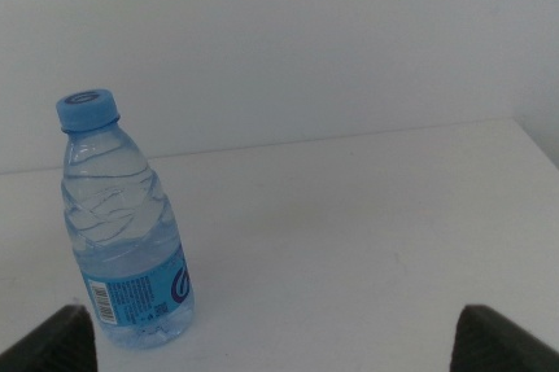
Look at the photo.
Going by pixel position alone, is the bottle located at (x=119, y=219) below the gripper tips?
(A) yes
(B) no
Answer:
(B)
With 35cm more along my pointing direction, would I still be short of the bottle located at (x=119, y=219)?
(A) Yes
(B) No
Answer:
(B)
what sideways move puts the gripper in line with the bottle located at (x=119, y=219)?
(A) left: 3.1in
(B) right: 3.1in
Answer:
(A)
